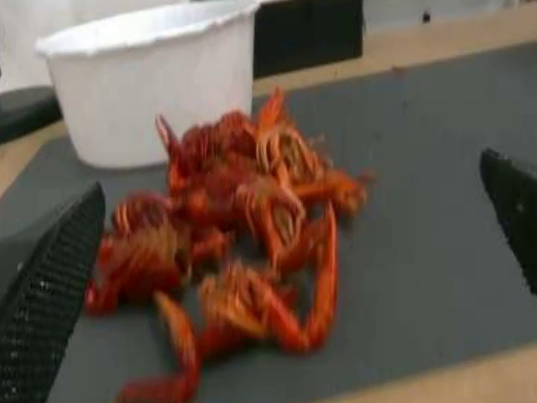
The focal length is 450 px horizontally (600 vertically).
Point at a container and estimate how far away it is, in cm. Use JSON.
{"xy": [176, 60], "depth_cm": 38.0}
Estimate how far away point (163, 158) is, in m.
0.41
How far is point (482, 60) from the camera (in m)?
0.55
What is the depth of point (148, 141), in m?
0.40
